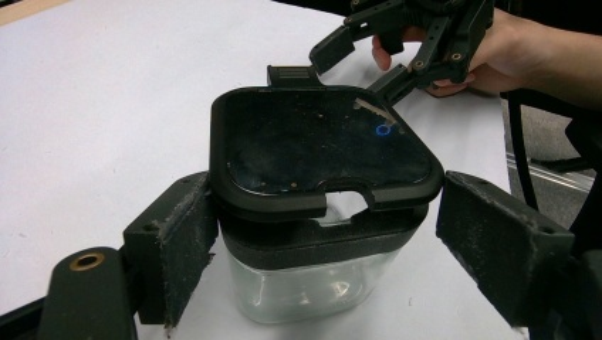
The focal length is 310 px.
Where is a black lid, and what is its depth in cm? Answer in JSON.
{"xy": [310, 139], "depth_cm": 9.5}
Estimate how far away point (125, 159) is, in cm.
21.7
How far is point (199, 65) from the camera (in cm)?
30.4
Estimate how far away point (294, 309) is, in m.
0.154
